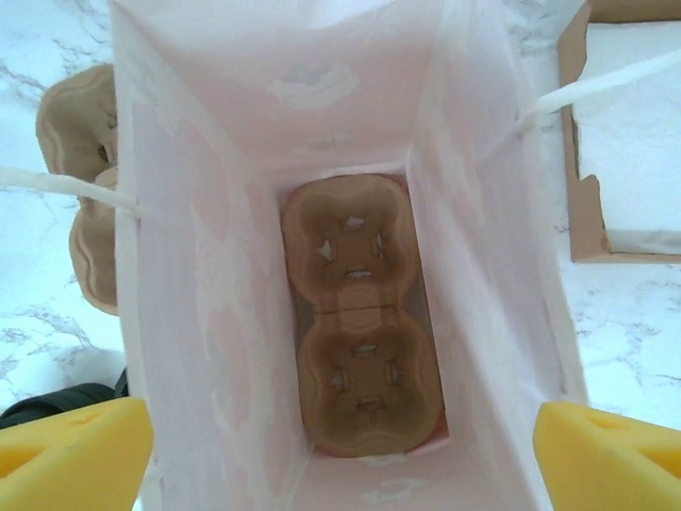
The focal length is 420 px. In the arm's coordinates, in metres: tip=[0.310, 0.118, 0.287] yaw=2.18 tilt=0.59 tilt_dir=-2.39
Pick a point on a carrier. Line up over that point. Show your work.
Carrier: pixel (362, 363)
Spot straight below the gripper: (371, 350)
Offset right in the picture: about -0.008 m
Offset up in the picture: about -0.011 m
Picture right, in the arm's axes = (cos(yaw), sin(yaw)) = (cos(2.18), sin(2.18)) = (-0.572, 0.820)
Picture up, in the arm's axes = (-sin(yaw), cos(yaw)) = (-0.820, -0.572)
Move = offset right * picture right + offset up * picture up = -0.008 * (-0.572, 0.820) + (-0.011) * (-0.820, -0.572) = (0.014, 0.000) m
Target = tip + move = (0.310, 0.118) + (0.014, 0.000) = (0.324, 0.118) m
Distance to move = sqrt(0.014^2 + 0.000^2) = 0.014 m
Lined up to begin with (within 0.02 m)? 0.014 < 0.02, so yes
